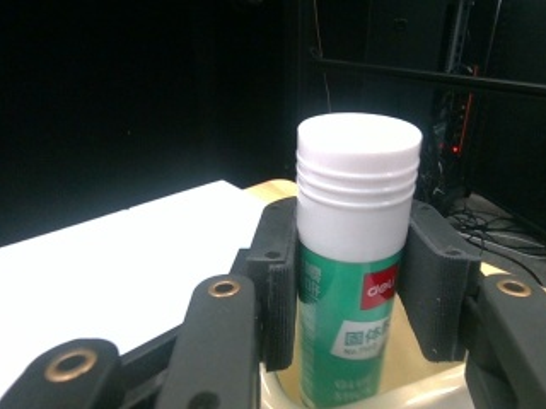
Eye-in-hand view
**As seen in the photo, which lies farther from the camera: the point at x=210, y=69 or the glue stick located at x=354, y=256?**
The point at x=210, y=69

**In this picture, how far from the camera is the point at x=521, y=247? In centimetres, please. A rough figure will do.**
159 cm

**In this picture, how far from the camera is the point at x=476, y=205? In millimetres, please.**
1968 mm

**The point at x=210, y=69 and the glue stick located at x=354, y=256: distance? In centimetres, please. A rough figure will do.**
124 cm

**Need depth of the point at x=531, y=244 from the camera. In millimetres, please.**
1609 mm

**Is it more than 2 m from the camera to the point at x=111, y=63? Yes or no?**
No

